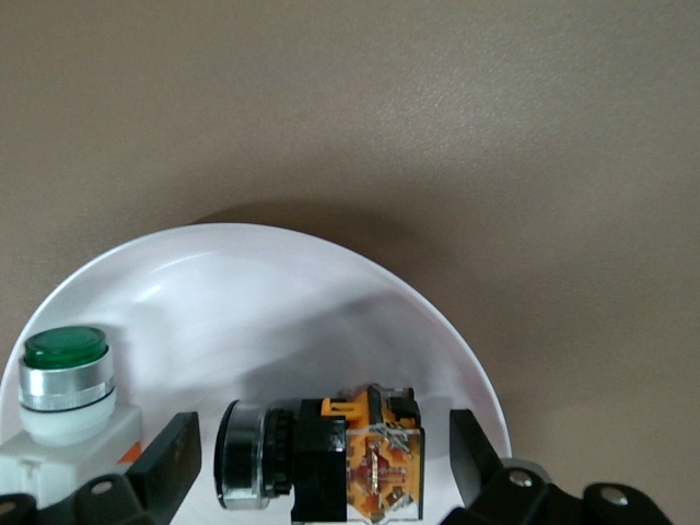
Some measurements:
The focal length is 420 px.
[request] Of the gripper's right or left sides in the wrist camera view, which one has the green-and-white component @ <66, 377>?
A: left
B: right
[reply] A
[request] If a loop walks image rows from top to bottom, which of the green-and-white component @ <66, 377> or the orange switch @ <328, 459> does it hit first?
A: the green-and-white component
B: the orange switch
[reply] A
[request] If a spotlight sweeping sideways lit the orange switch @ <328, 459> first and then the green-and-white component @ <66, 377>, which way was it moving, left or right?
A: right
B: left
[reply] B
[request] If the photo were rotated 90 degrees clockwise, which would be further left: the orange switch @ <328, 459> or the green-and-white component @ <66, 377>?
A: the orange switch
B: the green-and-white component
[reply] A
